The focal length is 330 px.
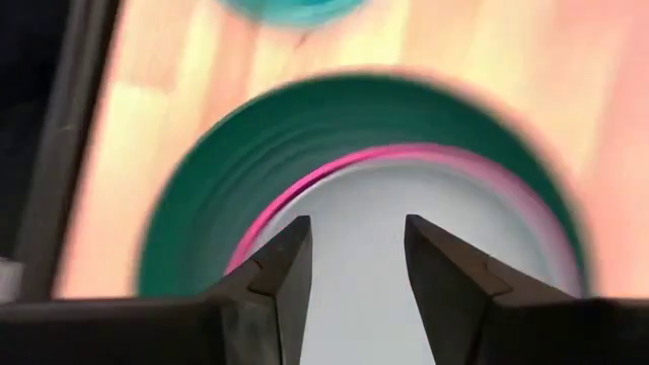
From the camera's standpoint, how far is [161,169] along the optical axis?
21.9cm

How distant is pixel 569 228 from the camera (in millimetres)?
180

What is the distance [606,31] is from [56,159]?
1.224 feet

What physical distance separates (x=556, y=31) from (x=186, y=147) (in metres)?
0.257

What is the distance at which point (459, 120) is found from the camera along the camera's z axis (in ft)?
0.578

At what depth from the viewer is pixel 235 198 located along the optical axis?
0.564 feet

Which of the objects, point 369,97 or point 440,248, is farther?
point 369,97

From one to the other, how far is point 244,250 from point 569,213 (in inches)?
7.06

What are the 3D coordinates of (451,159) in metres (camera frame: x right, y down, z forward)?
(0.068, -0.013, 0.177)

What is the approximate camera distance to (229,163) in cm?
16.9

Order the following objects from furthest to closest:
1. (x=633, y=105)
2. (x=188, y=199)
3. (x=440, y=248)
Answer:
(x=633, y=105) → (x=188, y=199) → (x=440, y=248)

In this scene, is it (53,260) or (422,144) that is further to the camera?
(53,260)

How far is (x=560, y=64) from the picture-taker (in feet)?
0.704

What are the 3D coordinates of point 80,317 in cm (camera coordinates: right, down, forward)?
(-2.6, 1.4, 3.5)

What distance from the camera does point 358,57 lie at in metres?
0.216

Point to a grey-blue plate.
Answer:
(354, 203)

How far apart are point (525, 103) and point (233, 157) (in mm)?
189

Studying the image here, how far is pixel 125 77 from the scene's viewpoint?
0.219m
